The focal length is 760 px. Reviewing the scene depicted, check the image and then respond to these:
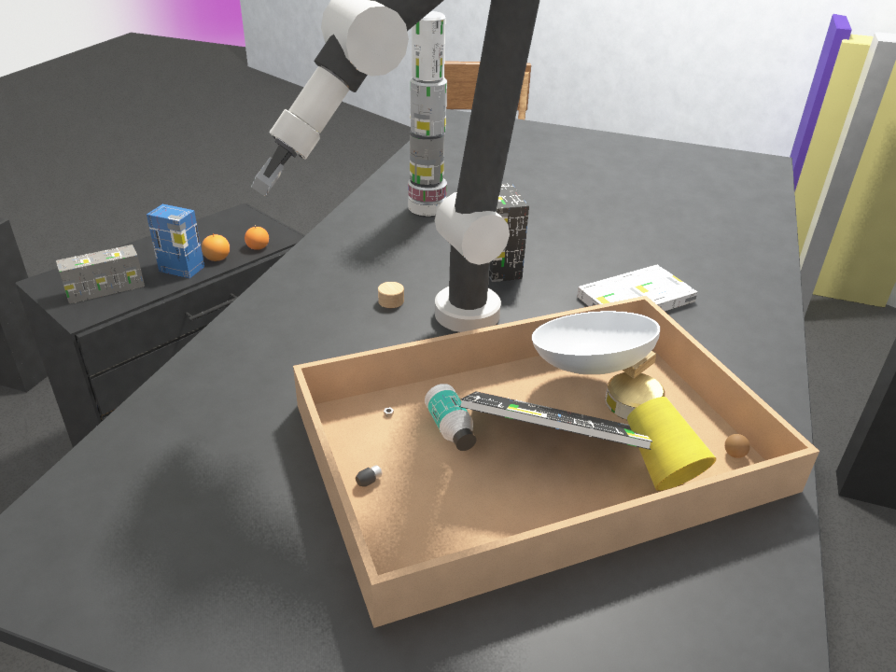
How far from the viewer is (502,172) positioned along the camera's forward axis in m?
1.185

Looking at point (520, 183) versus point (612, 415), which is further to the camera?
point (520, 183)

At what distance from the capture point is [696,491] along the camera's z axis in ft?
3.033

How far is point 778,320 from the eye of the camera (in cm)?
136.7

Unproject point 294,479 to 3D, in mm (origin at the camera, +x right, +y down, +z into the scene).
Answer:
(-206, 192, 1016)

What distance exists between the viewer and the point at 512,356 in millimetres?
1233

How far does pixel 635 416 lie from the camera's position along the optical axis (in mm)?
1009

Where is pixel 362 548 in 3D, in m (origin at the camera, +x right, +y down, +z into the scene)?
(-0.094, 0.233, 0.832)

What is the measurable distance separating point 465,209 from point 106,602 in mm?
737

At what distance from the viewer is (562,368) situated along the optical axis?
1087mm

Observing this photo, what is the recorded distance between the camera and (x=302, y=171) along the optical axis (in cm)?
407.5

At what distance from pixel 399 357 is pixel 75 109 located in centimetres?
451.4

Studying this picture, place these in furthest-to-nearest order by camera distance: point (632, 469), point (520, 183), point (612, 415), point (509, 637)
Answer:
point (520, 183) → point (612, 415) → point (632, 469) → point (509, 637)

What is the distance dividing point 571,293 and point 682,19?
7.668 ft

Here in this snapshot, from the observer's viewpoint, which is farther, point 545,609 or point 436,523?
point 436,523

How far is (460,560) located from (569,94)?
10.955 feet

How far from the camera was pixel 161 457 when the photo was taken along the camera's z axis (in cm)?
104.2
